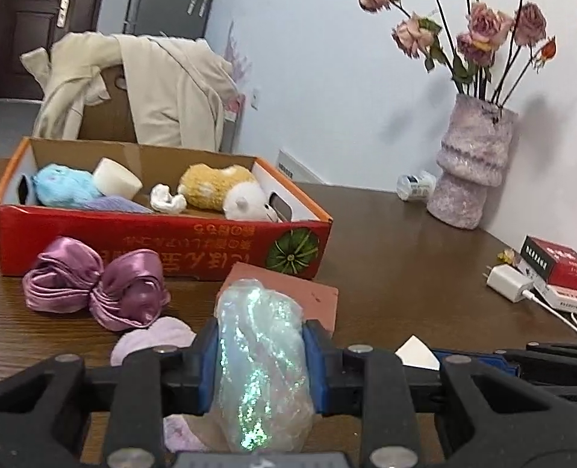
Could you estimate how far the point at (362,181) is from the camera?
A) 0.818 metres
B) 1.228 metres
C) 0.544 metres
B) 1.228 metres
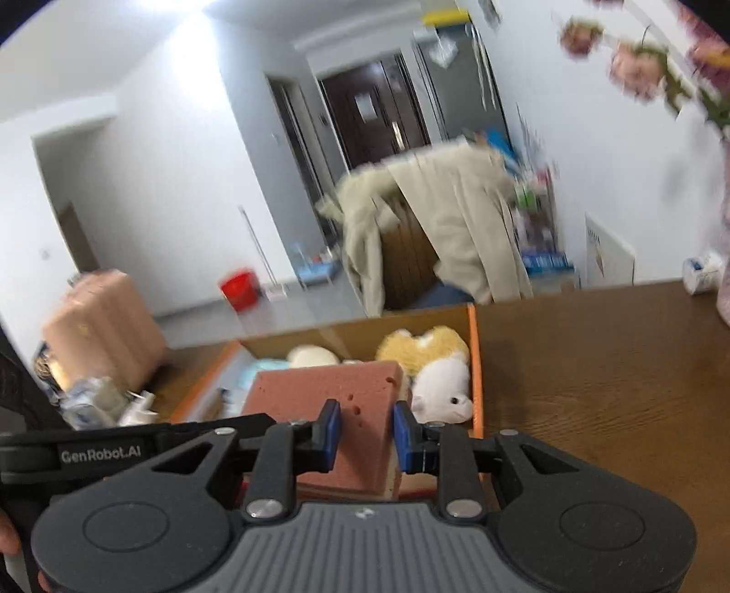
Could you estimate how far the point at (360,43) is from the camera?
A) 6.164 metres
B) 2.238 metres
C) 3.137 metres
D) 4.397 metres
C) 3.137 metres
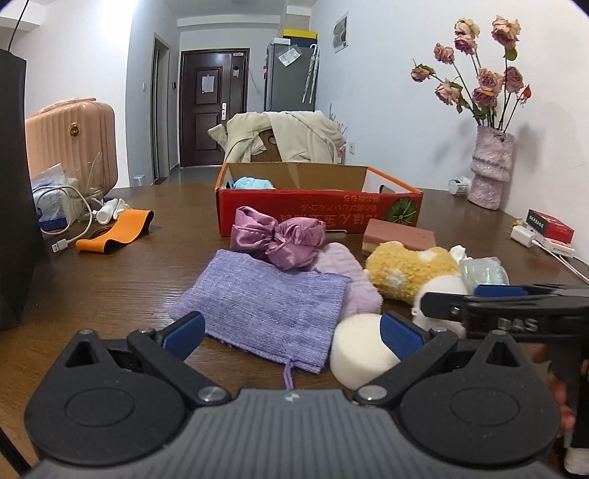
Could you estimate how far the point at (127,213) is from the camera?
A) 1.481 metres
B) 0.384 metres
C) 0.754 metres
B) 0.384 metres
